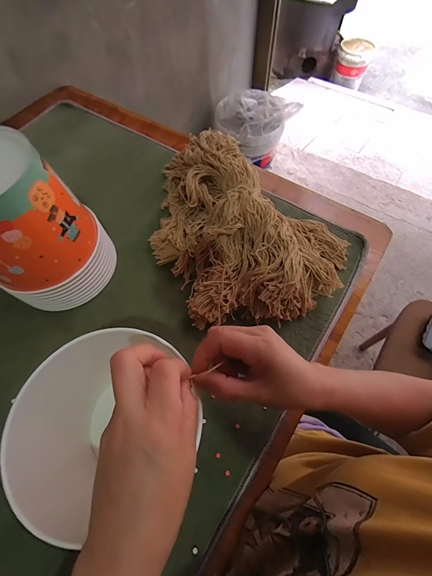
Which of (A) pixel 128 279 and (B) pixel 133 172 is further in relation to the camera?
(B) pixel 133 172

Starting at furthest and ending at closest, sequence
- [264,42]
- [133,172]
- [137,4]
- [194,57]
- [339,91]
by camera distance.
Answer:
[339,91] → [264,42] → [194,57] → [137,4] → [133,172]

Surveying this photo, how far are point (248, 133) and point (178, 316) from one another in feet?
3.143

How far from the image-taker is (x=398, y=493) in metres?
0.212

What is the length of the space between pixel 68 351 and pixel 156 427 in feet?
0.465

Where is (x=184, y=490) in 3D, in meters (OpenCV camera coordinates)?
(-0.020, 0.130, 0.177)

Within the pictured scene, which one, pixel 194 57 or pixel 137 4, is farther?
pixel 194 57

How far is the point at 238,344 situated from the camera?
0.231 m

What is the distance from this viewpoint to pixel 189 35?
97.4cm

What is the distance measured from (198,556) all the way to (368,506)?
200 millimetres

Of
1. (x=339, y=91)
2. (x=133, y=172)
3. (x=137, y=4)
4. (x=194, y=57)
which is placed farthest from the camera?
(x=339, y=91)

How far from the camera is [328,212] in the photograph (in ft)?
1.682

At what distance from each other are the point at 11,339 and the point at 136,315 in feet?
0.610

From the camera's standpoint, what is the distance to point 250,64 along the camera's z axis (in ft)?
4.271

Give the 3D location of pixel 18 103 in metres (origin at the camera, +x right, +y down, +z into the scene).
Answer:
(-0.477, -0.446, 0.663)

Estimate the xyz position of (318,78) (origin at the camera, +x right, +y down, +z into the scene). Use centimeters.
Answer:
(83.6, -171.4, 225.0)

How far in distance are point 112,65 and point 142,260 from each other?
2.341 feet

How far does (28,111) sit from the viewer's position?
67.4 cm

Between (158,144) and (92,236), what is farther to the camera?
(158,144)

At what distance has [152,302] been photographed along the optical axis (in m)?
0.425

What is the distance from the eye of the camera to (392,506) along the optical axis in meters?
0.207

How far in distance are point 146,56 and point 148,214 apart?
73.2 centimetres

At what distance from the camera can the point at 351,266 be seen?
1.454 feet
